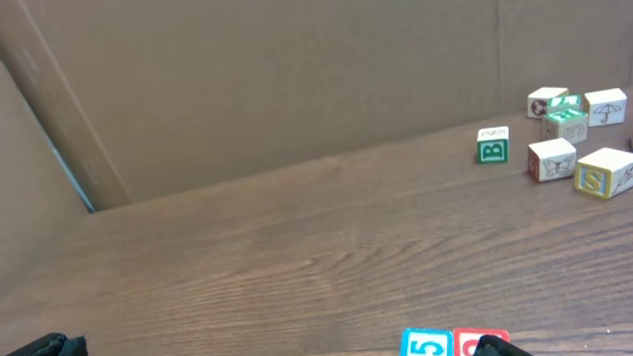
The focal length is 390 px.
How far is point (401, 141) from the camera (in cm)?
57.3
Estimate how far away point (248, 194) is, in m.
0.593
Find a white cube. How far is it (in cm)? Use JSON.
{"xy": [603, 101], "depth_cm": 42.1}
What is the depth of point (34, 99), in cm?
72.9
